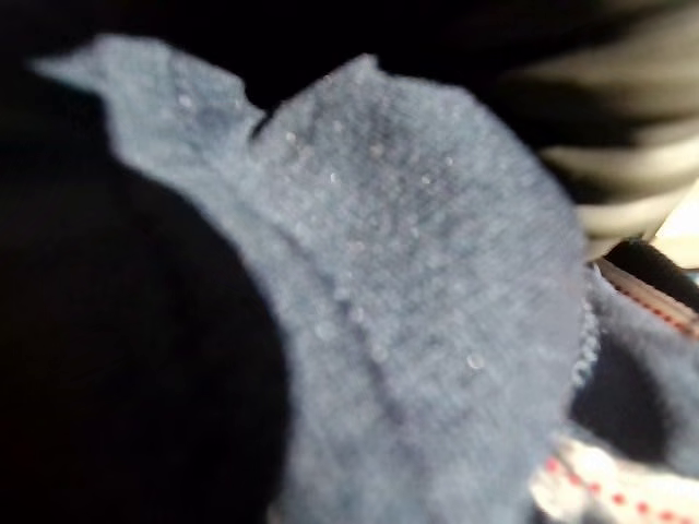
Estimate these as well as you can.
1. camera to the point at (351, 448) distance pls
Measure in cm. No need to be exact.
Depth: 6 cm.
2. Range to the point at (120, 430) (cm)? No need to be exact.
Around 6 cm.
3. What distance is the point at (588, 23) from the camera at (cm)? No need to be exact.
It's about 7 cm away.
